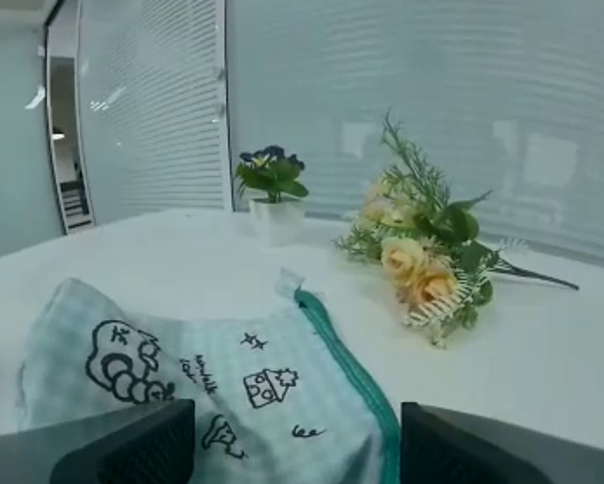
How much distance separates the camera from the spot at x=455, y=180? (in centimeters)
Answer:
46.2 cm.
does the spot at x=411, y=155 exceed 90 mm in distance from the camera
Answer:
Yep.
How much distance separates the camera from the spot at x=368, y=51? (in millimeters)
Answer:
472 mm.
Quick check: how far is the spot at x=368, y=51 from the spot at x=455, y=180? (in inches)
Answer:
12.0 in.
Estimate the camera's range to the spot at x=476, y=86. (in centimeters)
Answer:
40.0 cm.
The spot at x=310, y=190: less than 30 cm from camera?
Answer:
Nope.
